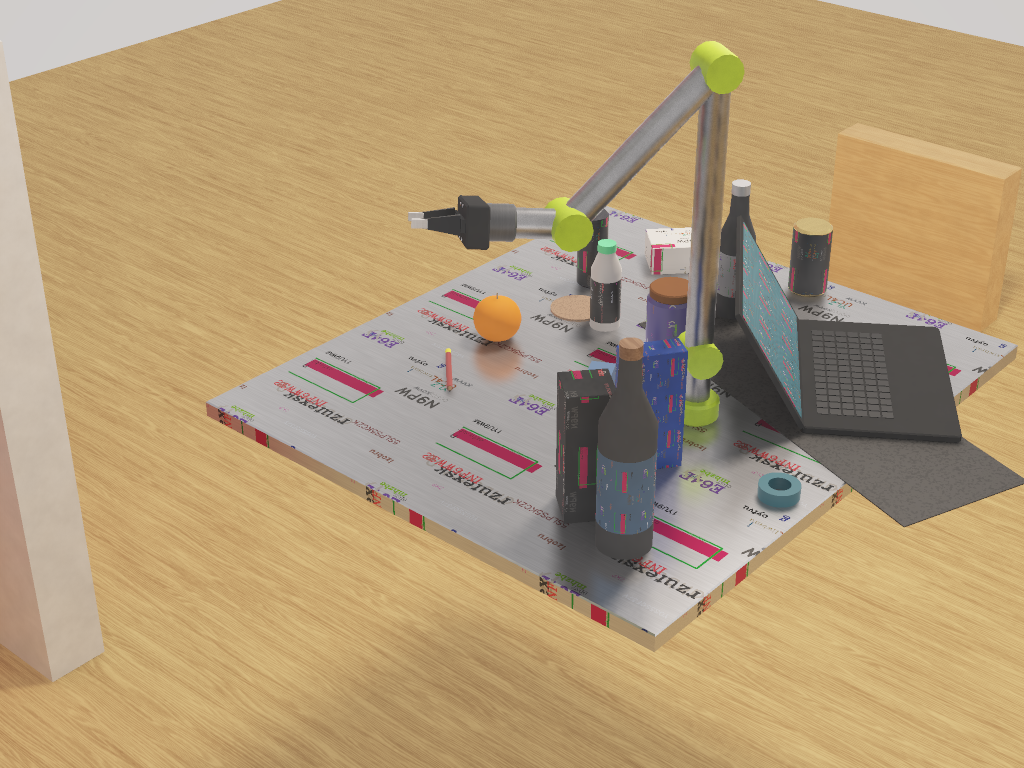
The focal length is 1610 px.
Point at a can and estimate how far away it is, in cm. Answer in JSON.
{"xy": [810, 257], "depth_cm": 269.7}
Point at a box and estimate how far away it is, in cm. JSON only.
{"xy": [579, 440], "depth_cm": 209.9}
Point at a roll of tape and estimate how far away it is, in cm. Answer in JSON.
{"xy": [778, 496], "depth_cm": 218.6}
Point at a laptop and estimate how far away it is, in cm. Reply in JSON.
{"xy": [844, 363], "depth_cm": 251.0}
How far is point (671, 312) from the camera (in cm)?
244.8
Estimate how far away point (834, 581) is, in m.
3.589
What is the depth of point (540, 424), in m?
2.384
